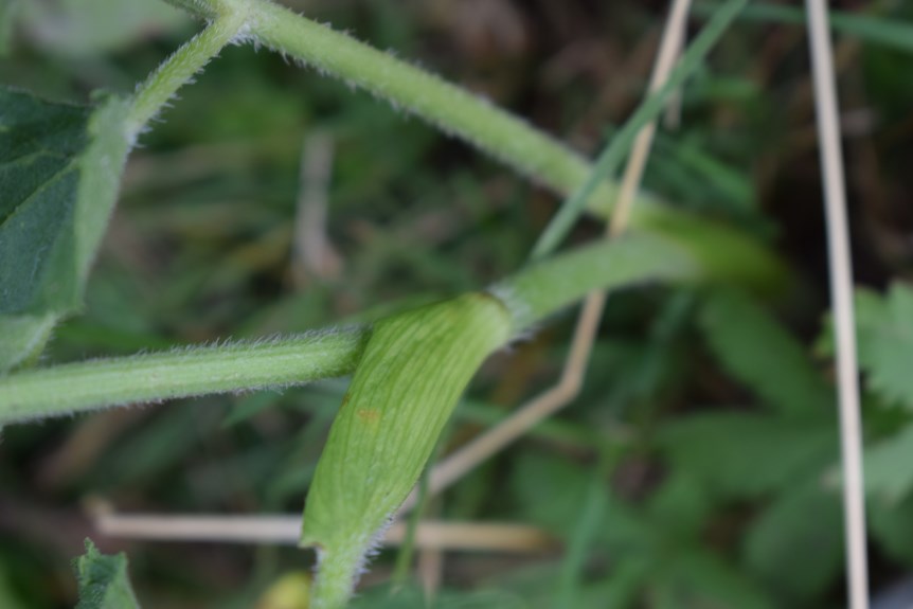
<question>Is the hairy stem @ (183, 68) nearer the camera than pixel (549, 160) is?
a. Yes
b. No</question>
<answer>a.</answer>
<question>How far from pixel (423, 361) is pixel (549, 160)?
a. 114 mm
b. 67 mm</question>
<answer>b.</answer>
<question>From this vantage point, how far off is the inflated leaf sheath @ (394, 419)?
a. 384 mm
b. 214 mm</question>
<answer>b.</answer>
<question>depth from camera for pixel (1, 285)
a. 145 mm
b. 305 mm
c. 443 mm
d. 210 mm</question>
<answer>d.</answer>
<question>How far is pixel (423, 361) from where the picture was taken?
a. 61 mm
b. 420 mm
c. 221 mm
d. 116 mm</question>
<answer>c.</answer>
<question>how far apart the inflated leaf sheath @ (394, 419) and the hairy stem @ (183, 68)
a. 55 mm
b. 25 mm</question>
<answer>a.</answer>
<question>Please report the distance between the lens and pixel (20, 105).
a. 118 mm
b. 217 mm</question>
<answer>b.</answer>
